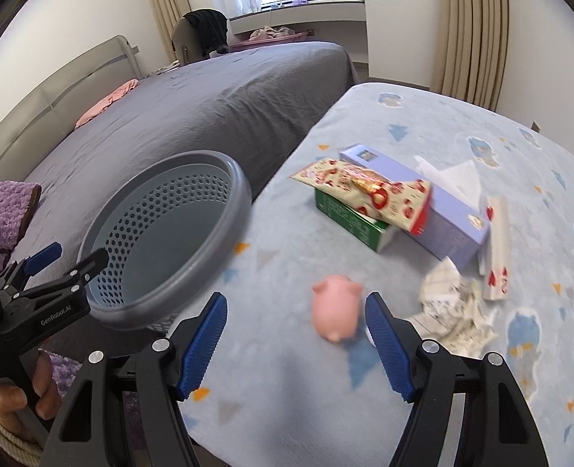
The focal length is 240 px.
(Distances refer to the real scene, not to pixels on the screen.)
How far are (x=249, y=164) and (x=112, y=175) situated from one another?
328 millimetres

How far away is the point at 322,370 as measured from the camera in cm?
14.5

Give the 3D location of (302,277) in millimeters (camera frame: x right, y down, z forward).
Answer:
(12, 36, 193)

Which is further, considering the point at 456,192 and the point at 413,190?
the point at 456,192

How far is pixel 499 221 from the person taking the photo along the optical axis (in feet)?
0.46

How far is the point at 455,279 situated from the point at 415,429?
117 mm

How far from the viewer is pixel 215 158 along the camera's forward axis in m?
0.30

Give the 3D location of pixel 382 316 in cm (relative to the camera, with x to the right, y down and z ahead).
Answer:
(4.1, 3.5, 9.3)

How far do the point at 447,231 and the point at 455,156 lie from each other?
0.18 metres

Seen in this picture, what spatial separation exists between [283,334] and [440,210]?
152 millimetres

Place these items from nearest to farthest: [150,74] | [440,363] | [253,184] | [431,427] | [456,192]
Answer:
[431,427] → [440,363] → [456,192] → [253,184] → [150,74]

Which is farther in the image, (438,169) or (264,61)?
(264,61)

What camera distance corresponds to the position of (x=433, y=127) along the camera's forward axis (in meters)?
0.31

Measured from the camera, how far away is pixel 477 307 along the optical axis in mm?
112

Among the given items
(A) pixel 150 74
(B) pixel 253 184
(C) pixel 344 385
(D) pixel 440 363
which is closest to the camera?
(D) pixel 440 363

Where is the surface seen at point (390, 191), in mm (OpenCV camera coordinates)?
(73, -30, 157)

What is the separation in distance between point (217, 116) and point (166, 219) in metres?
0.25

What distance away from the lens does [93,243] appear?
0.27 metres

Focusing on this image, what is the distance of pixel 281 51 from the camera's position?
0.76 meters

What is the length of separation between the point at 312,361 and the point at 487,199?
19.2 cm

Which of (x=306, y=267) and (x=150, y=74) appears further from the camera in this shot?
(x=150, y=74)

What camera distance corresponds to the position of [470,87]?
3.528 ft

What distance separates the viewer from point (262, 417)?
12.8 centimetres
